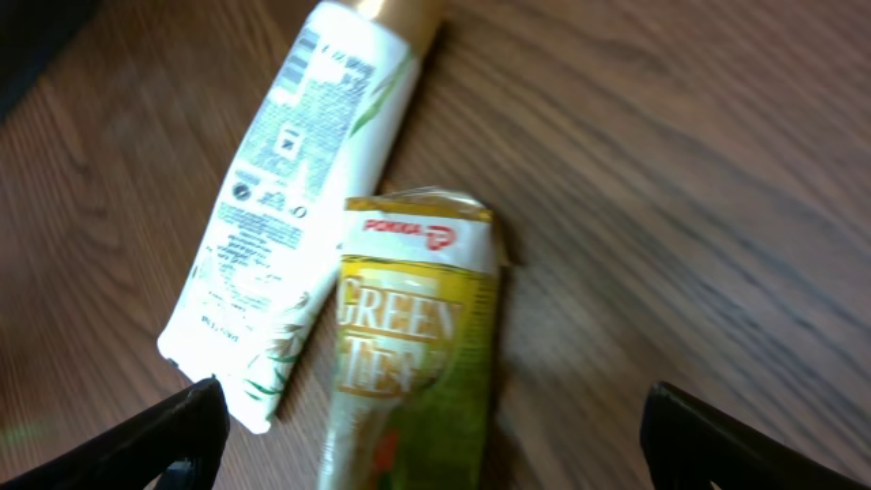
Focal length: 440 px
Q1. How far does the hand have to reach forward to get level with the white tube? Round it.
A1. 11 cm along the approach axis.

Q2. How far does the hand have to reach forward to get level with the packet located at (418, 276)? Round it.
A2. 5 cm along the approach axis.

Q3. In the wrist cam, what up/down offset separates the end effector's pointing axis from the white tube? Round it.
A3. Around 3 cm up, I think.

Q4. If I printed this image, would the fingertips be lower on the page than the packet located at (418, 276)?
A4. Yes.

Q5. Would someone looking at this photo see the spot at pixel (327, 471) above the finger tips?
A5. No.

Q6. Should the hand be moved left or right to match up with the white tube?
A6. I'm going with left.

